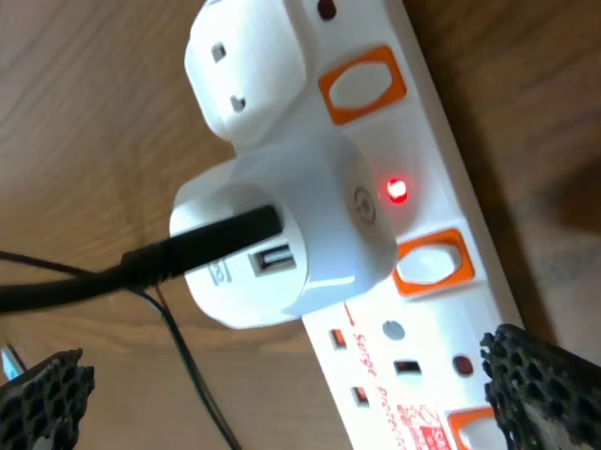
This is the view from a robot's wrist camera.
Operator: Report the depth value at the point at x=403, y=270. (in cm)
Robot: 12.1 centimetres
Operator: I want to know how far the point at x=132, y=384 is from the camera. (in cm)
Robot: 31.4 centimetres
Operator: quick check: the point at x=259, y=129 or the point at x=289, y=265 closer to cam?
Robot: The point at x=289, y=265
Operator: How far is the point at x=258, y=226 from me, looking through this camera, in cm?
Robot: 9.1 centimetres
